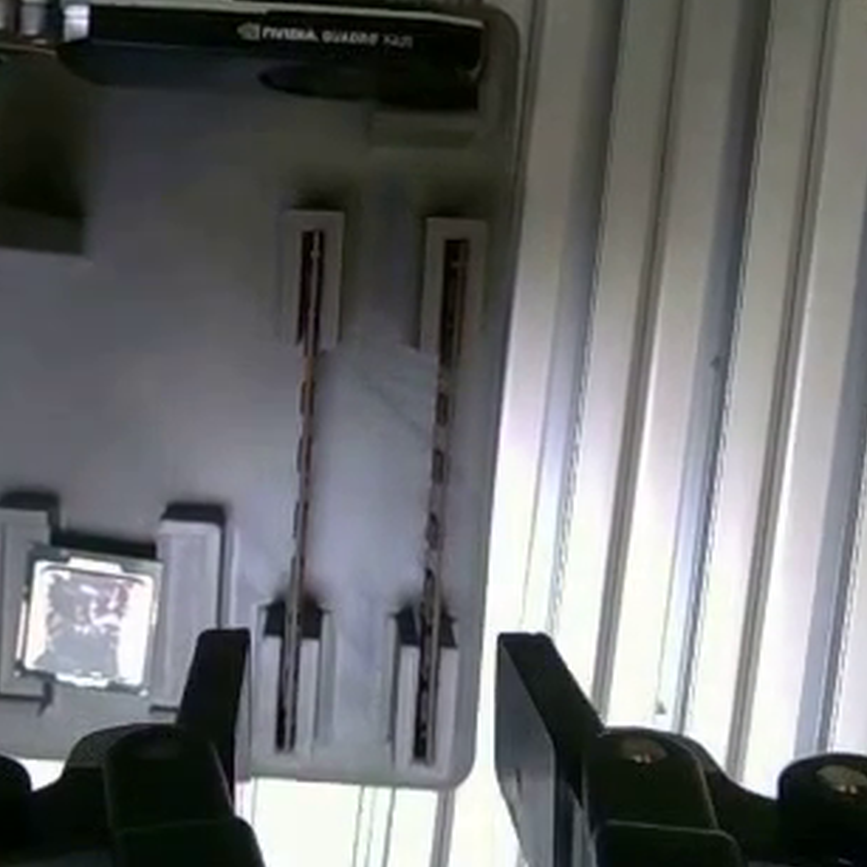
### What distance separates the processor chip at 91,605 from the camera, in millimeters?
Depth: 299mm.

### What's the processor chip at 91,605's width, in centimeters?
3.4cm or so.

